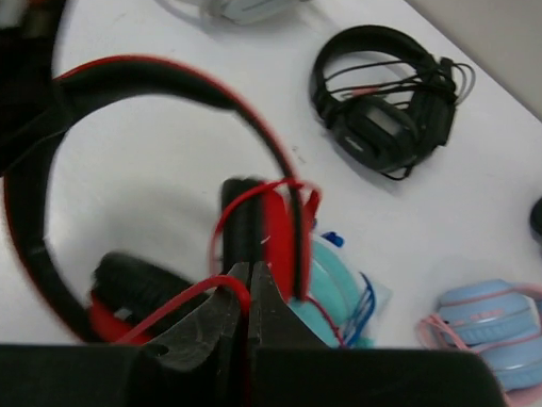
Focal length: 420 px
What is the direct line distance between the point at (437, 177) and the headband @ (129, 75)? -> 401 mm.
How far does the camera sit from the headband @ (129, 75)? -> 227 mm.
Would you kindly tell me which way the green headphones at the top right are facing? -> Those headphones are black, not green.
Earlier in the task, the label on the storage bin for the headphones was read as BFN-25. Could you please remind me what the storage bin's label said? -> It said BFN-25.
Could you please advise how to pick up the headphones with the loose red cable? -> Grip them gently by the headband and keep the loose red cable clear of the gripper so it doesn't snag.
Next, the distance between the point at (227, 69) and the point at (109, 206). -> 200 mm.
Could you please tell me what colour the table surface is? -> The table surface is white.
